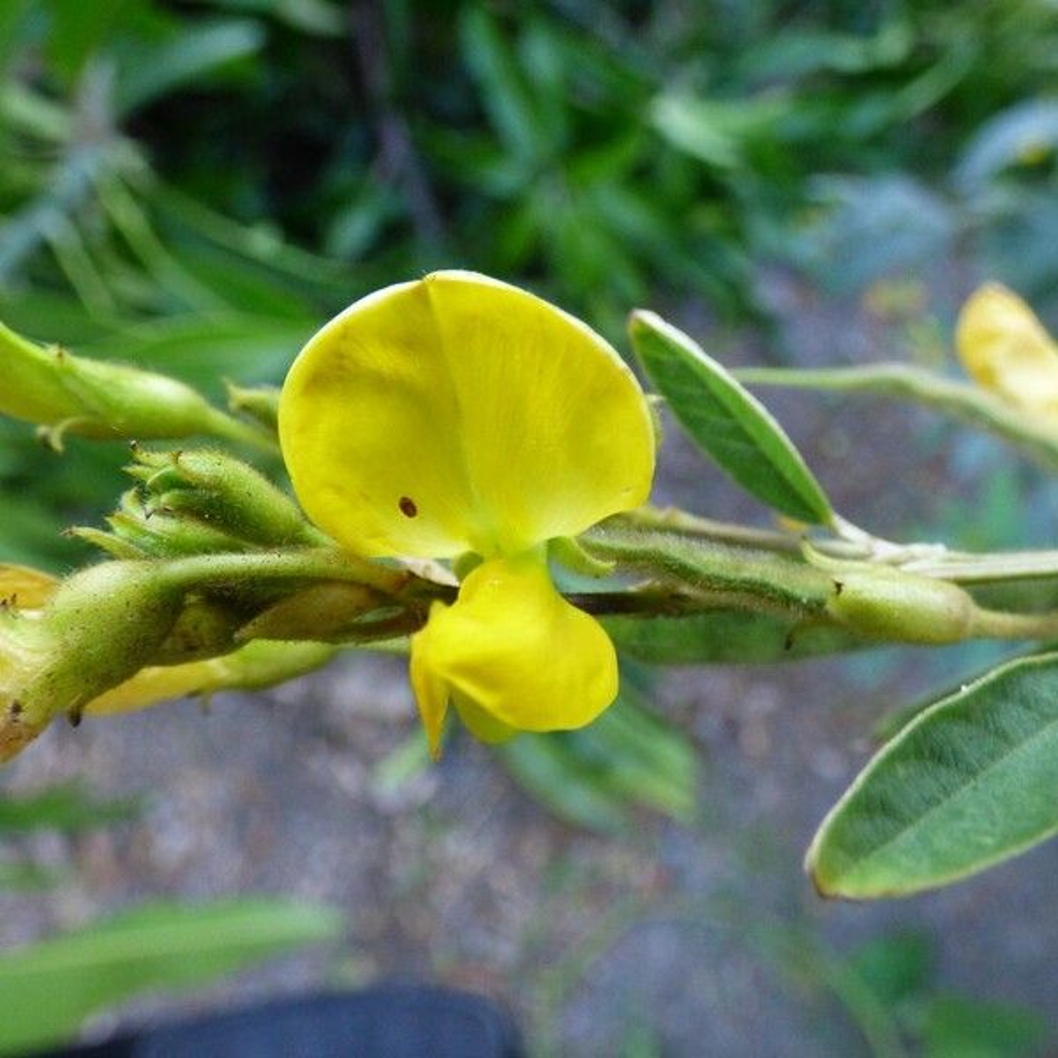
(1) Jaw opening for the yellow flower at [473, 480]?
Solution: ~1.5 centimeters.
(2) Who's farther from the camera here, the green leaflet at [727, 420] or the yellow keel petal at [514, 655]?
Solution: The green leaflet.
(3) Range to the yellow flower at [473, 480]?
Solution: ~8.8 centimeters.
